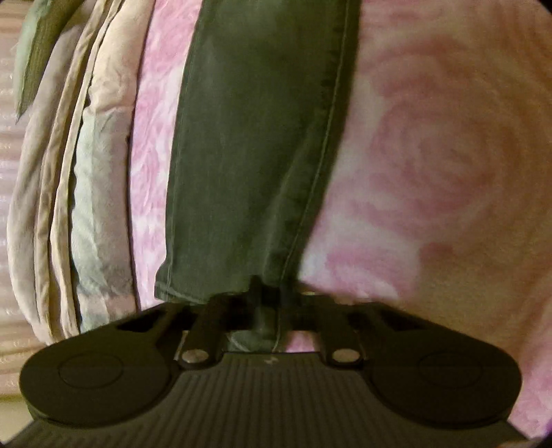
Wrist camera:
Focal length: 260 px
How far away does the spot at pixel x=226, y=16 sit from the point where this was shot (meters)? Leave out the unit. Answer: 0.169
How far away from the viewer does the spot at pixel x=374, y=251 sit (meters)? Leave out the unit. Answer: 0.113
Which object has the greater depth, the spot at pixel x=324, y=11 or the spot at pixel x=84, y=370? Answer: spot at pixel x=324, y=11
